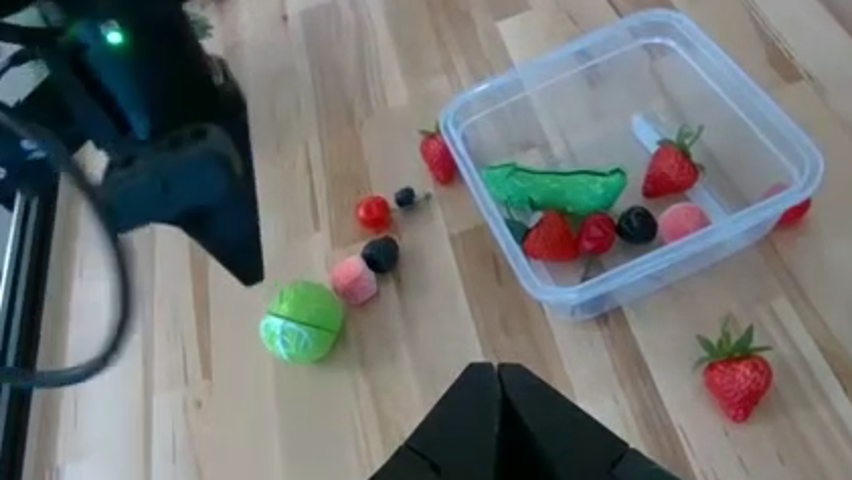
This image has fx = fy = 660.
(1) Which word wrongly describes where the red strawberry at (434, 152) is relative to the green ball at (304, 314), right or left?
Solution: Left.
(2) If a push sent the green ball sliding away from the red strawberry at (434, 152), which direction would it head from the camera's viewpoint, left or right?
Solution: Left.
